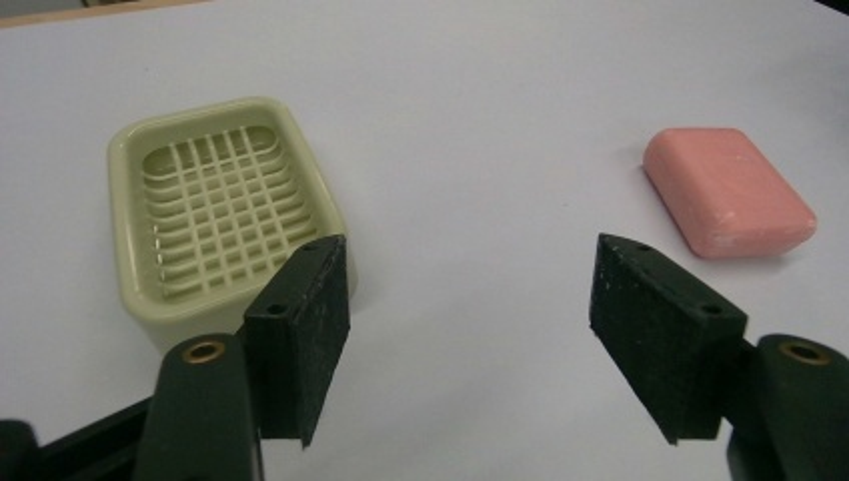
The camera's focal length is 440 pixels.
Prompt: Hey, how would you shift the pink soap bar at pixel (741, 215) so it ends up where the pale green slatted soap dish at pixel (223, 201) is? Use the camera's left/right, up/down and forward/back. (Unit: mm) Count right and down and forward as positive.
Response: (-245, -7, 7)

Prompt: Given a maximum jaw aperture of 60mm, is the pink soap bar too wide to be grasped between the jaws? Answer yes or no.
Response: yes

